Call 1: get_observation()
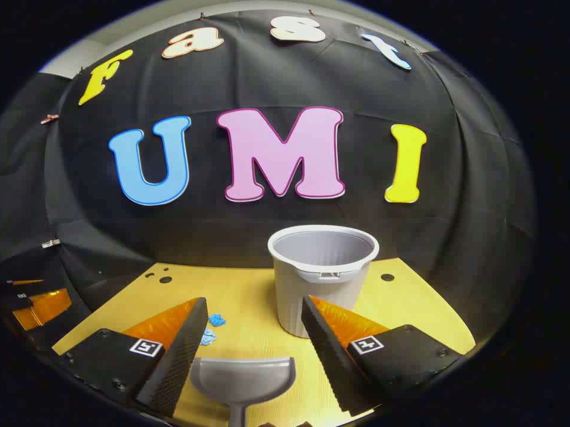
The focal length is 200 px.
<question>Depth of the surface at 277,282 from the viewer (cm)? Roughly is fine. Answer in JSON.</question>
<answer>{"estimate_cm": 34}</answer>
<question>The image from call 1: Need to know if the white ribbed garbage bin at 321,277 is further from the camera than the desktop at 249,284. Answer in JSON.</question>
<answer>{"estimate": false}</answer>
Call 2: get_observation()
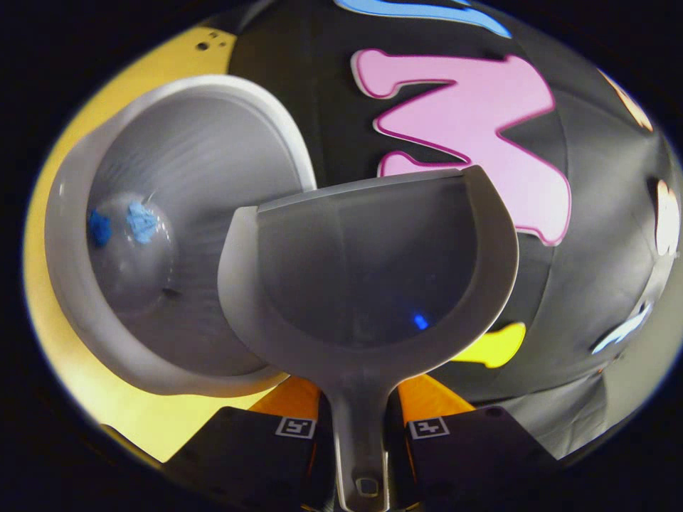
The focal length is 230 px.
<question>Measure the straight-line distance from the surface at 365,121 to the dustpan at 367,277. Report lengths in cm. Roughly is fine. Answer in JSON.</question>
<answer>{"estimate_cm": 23}</answer>
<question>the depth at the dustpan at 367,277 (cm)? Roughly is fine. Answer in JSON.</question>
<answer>{"estimate_cm": 15}</answer>
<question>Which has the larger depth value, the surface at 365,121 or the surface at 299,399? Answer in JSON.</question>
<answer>{"estimate": "surface at 365,121"}</answer>
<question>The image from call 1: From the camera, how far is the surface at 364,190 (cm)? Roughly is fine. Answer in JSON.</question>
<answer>{"estimate_cm": 51}</answer>
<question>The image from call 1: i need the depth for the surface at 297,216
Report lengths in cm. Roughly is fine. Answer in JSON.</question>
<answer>{"estimate_cm": 55}</answer>
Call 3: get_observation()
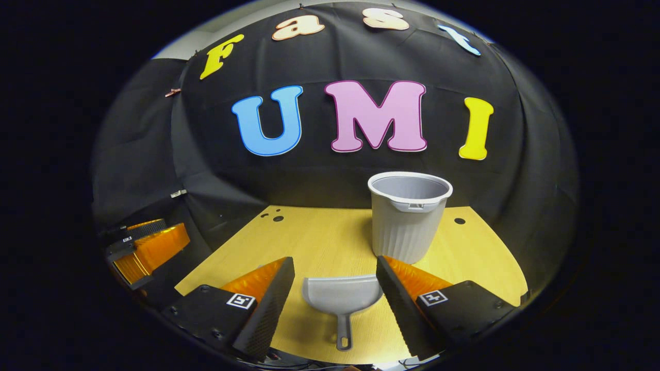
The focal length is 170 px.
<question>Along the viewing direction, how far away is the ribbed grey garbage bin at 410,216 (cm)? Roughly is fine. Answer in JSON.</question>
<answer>{"estimate_cm": 30}</answer>
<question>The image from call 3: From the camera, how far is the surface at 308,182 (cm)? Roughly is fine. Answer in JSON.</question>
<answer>{"estimate_cm": 68}</answer>
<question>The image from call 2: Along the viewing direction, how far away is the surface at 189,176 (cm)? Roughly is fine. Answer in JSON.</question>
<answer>{"estimate_cm": 17}</answer>
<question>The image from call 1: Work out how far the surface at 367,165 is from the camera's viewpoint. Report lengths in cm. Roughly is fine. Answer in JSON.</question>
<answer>{"estimate_cm": 48}</answer>
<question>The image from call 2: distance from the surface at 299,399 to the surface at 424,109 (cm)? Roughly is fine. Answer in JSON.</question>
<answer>{"estimate_cm": 33}</answer>
